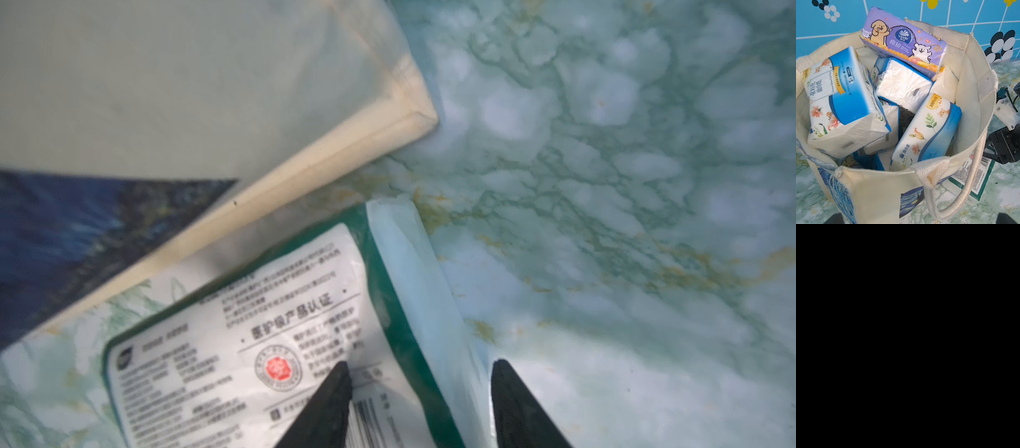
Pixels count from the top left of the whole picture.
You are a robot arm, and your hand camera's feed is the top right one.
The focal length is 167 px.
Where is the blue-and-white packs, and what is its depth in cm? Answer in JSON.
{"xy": [925, 133], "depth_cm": 25.4}
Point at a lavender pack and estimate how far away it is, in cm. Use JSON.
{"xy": [901, 40], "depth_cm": 26.8}
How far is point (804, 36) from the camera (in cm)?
46.6
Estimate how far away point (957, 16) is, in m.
0.567
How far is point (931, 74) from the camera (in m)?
0.289
